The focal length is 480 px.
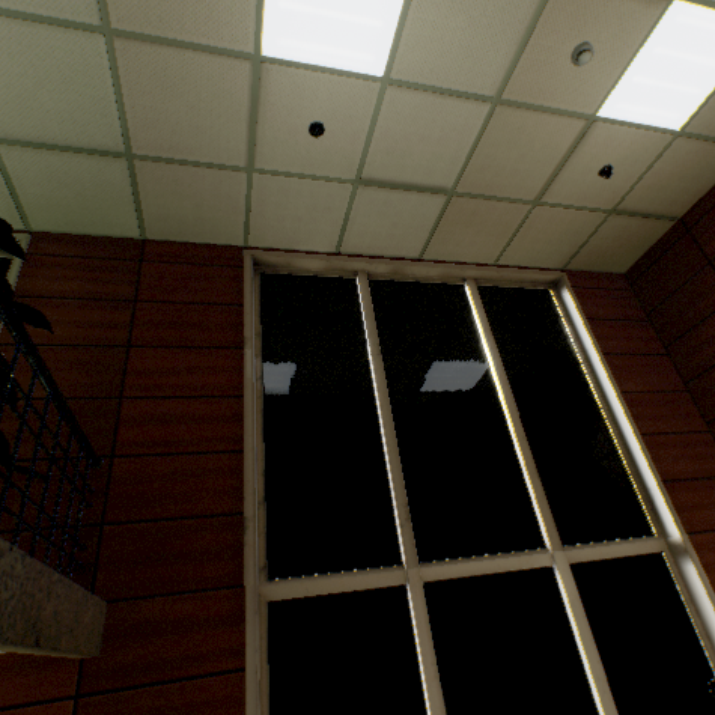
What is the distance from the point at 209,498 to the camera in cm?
376

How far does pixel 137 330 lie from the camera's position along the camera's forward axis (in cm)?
436

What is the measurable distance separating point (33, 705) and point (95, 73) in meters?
4.16

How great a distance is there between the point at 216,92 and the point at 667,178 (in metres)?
4.63

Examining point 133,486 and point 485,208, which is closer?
point 133,486

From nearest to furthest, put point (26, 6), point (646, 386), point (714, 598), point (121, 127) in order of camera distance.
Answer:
point (26, 6) < point (121, 127) < point (714, 598) < point (646, 386)

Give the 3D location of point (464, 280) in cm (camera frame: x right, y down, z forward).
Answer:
(132, -96, 590)

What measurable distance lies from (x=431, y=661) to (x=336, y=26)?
185 inches

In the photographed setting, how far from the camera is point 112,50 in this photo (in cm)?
337

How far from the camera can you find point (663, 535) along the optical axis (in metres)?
4.68

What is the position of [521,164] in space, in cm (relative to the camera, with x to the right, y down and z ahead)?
(162, -191, 466)

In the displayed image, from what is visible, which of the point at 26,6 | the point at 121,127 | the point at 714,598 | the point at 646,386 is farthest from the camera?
the point at 646,386

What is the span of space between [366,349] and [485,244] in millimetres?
1964

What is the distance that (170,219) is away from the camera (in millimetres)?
4711

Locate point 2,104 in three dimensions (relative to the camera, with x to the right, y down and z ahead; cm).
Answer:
(-266, -190, 359)

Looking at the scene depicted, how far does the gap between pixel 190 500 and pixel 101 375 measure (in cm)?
132

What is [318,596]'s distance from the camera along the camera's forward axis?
3.74m

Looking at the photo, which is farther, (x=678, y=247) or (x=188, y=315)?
(x=678, y=247)

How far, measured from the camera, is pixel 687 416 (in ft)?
17.6

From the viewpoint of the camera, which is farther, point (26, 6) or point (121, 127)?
point (121, 127)

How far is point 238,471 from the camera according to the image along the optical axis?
391 centimetres

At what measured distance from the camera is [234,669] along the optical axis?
10.7 ft

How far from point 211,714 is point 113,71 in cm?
443
